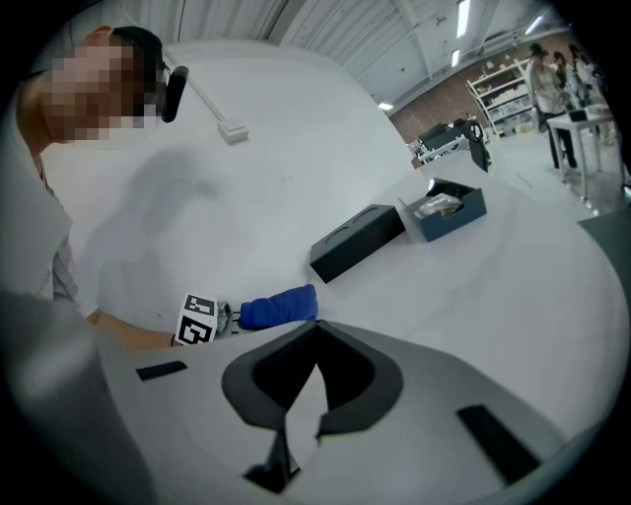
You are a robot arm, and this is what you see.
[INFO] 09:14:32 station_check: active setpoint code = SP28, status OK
[request] Is the cloth at 280,306 more remote from the camera than the surface at 373,184?
[reply] No.
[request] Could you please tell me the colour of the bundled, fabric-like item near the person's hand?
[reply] It is blue.
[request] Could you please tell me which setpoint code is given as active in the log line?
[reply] The active setpoint code is SP28.
[request] Tell me the distance between the camera and the surface at 370,159. Answer in inches. Number only.
[reply] 34.5
[request] How far do you reckon the surface at 373,184 is from the cloth at 280,306? Answer in inches. Number only.
[reply] 33.5
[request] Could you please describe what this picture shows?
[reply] A fisheye view over a gripper shows a person with a pixelated face beside a pale surface holding a dark box, an open box and a bundled item, with other people and shelves in the background.
[request] Range to the surface at 189,338? Answer in inches. Number only.
[reply] 6.7
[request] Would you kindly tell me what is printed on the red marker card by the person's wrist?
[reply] The marker card is actually black and white rather than red, and it is printed with blocky square patterns.
